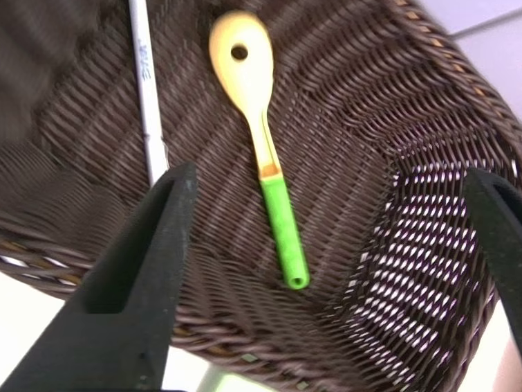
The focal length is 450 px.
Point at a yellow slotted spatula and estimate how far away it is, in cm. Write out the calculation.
Pixel: (241, 54)
Edge pixels: (232, 11), (291, 288)
Span in pixels = √((291 - 232)² + (288 - 11)²) = 283 px
True span ≈ 17.9 cm
Distance = focal length · true span / span in pixels = 450 · 17.9 / 283 = 28.5 cm
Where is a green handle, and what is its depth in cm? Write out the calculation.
Pixel: (293, 264)
Edge pixels: (272, 179), (299, 289)
Span in pixels = √((299 - 272)² + (289 - 179)²) = 113 px
True span ≈ 7.8 cm
Distance = focal length · true span / span in pixels = 450 · 7.8 / 113 = 31.1 cm
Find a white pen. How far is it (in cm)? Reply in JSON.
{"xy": [146, 77], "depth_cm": 24.9}
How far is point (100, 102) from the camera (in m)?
0.247
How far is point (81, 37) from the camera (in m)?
0.235
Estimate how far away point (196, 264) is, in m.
0.239
